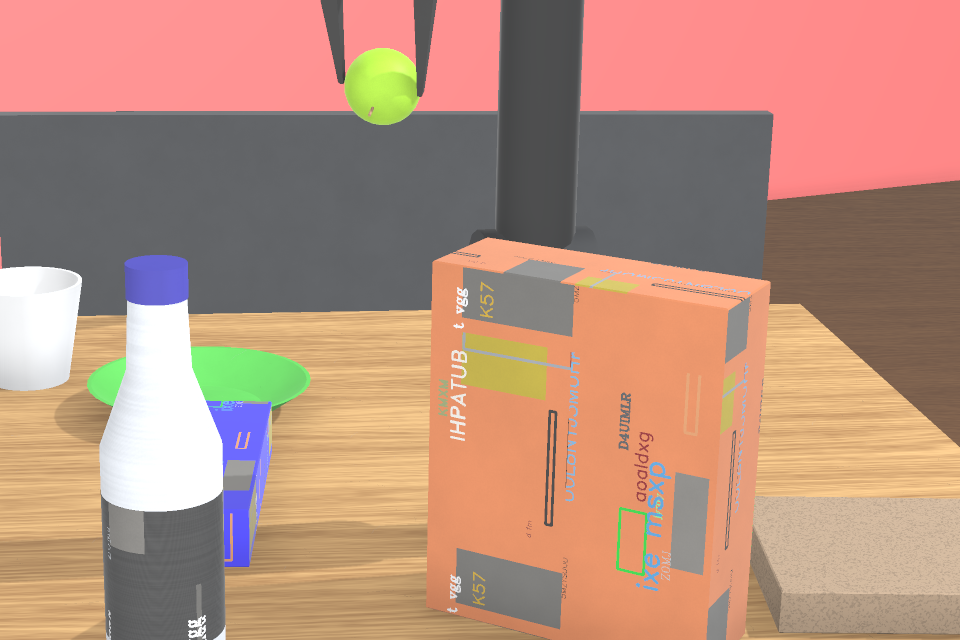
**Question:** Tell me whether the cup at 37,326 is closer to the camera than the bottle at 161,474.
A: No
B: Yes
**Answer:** A

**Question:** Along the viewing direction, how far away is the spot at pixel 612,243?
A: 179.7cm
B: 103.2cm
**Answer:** A

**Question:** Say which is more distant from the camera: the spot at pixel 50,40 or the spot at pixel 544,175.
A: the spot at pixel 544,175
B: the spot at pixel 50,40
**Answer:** B

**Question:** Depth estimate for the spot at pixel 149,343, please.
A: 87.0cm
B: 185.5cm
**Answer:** A

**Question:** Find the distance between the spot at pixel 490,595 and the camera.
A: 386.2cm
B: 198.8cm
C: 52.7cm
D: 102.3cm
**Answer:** D

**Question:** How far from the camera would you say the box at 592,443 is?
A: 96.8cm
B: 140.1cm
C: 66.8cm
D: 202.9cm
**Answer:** A

